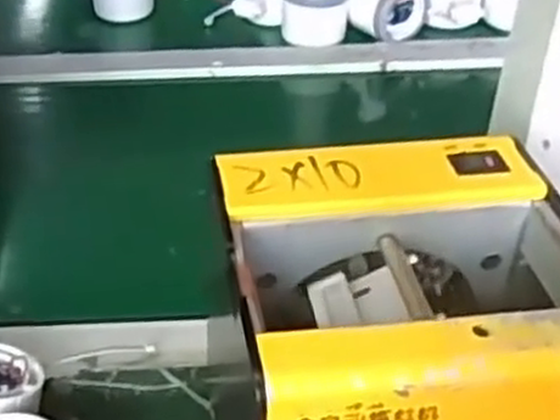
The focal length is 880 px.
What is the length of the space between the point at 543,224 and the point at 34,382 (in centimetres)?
23.7

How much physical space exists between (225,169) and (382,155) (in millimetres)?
62

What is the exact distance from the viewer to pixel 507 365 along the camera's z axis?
26.8cm

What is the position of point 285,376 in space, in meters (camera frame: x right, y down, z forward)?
(0.001, 0.049, 0.258)

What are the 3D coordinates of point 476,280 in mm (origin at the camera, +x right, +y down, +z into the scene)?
(78, 28, 360)

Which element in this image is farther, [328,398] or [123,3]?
[123,3]

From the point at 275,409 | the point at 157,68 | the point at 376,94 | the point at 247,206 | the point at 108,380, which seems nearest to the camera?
the point at 275,409

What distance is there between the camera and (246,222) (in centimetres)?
32.2

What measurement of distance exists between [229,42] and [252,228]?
535 mm

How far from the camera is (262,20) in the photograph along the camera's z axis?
2.630 ft

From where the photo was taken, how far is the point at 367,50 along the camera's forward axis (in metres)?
0.768

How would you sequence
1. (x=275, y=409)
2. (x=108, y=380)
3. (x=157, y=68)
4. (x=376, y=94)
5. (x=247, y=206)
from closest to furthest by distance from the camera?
(x=275, y=409) < (x=247, y=206) < (x=108, y=380) < (x=157, y=68) < (x=376, y=94)

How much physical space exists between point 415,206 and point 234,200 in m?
0.068

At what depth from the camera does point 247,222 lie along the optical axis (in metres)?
0.322

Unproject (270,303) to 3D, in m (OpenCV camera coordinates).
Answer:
(-0.004, 0.036, 0.341)

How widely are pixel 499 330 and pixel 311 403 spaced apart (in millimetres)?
64

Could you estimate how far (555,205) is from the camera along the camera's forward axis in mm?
334

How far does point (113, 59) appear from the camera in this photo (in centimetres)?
74.6

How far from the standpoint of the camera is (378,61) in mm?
760

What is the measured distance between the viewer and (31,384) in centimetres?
40.4

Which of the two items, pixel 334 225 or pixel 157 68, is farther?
pixel 157 68

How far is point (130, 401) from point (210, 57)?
1.267ft

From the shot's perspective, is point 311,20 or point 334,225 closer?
point 334,225
